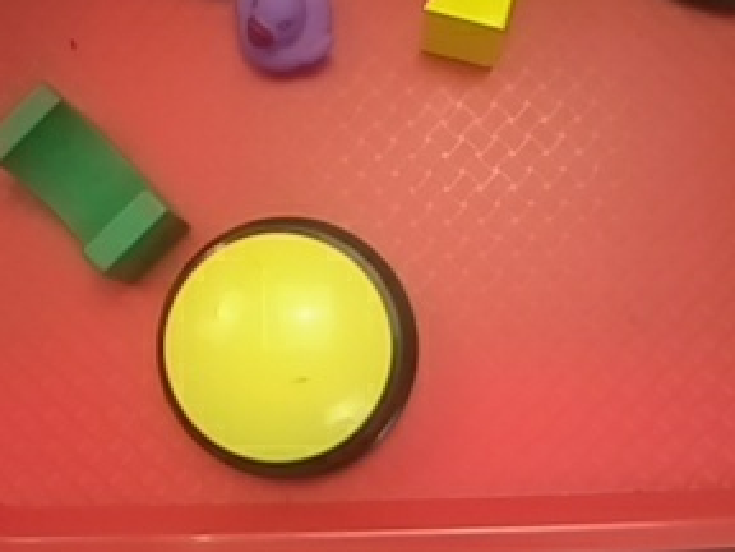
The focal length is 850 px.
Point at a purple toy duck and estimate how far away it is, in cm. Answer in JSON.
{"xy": [287, 21], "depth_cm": 26.6}
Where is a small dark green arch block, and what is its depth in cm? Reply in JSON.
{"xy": [80, 177], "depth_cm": 27.6}
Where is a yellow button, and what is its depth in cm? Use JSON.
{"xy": [287, 341], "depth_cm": 25.5}
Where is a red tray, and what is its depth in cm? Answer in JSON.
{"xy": [733, 364], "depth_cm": 28.7}
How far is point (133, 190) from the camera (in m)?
0.273
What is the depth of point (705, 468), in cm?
28.6
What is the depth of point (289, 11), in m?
0.266
